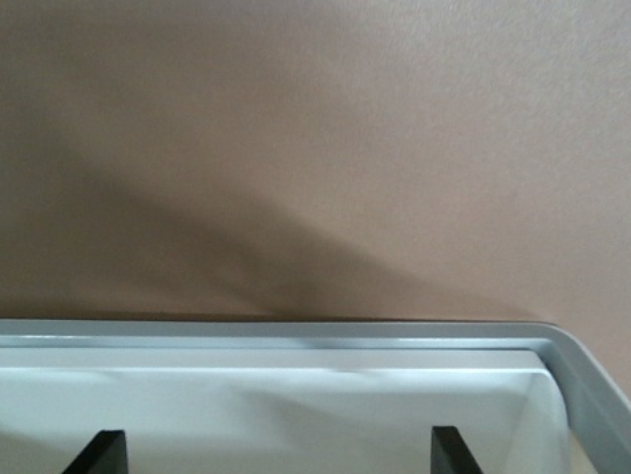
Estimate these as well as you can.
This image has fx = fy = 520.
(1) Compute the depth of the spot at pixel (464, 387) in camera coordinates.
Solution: ~19.5 cm
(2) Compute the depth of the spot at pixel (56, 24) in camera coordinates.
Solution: ~15.7 cm
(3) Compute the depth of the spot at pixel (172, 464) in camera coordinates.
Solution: ~21.0 cm
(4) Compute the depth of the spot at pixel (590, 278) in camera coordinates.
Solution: ~20.5 cm
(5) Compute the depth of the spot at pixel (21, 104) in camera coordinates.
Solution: ~16.8 cm
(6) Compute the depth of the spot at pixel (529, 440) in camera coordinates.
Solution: ~20.0 cm
